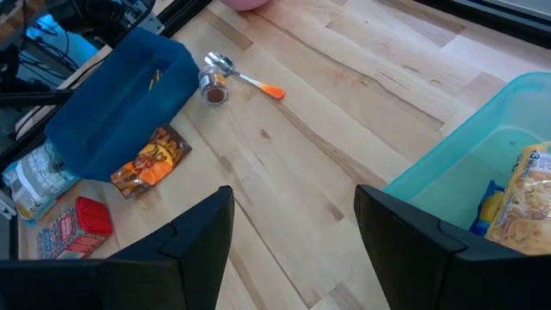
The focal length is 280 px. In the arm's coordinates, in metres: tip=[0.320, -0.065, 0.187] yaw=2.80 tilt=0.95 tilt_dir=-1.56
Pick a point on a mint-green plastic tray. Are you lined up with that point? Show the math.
Mint-green plastic tray: at (442, 184)
Going straight down, the gripper lands at: (374, 265)
Error right in the image: about 0.075 m
Error up in the image: about 0.069 m
Image right, in the arm's axes = (cos(yaw), sin(yaw)) = (cos(2.80), sin(2.80)) = (-0.942, 0.335)
Image up, in the arm's axes = (-sin(yaw), cos(yaw)) = (-0.335, -0.942)
Move = error right * image right + error up * image up = 0.075 * (-0.942, 0.335) + 0.069 * (-0.335, -0.942) = (-0.094, -0.040) m
Goal = tip + move = (0.320, -0.065) + (-0.094, -0.040) = (0.226, -0.105) m
Length of the move = sqrt((-0.094)^2 + (-0.040)^2) = 0.102 m
Lined up (within 0.02 m)? 0.102 >= 0.02, so no
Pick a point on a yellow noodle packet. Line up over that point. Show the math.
Yellow noodle packet: at (519, 231)
Going straight down, the gripper lands at: (374, 265)
Error right in the image: about 0.100 m
Error up in the image: about 0.007 m
Image right, in the arm's axes = (cos(yaw), sin(yaw)) = (cos(2.80), sin(2.80)) = (-0.942, 0.335)
Image up, in the arm's axes = (-sin(yaw), cos(yaw)) = (-0.335, -0.942)
Move = error right * image right + error up * image up = 0.100 * (-0.942, 0.335) + 0.007 * (-0.335, -0.942) = (-0.097, 0.027) m
Goal = tip + move = (0.320, -0.065) + (-0.097, 0.027) = (0.223, -0.038) m
Length of the move = sqrt((-0.097)^2 + 0.027^2) = 0.101 m
Lined up to begin with (within 0.02 m)? 0.101 >= 0.02, so no
